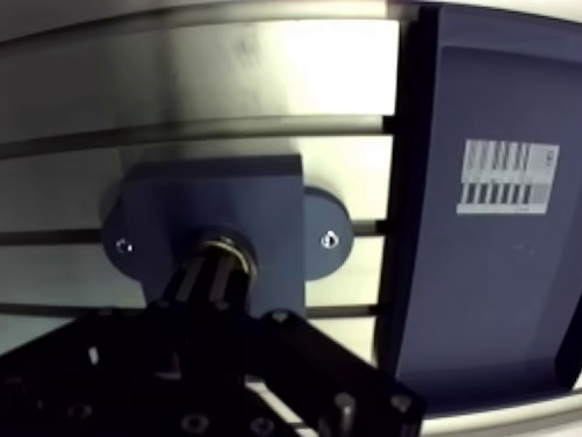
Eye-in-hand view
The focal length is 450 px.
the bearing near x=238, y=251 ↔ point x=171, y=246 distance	1.2 in.
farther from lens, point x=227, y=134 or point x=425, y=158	Point x=227, y=134.
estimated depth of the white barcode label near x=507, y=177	7.4 in.
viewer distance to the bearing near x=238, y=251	6.9 in.
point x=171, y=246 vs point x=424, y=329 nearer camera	Point x=171, y=246.
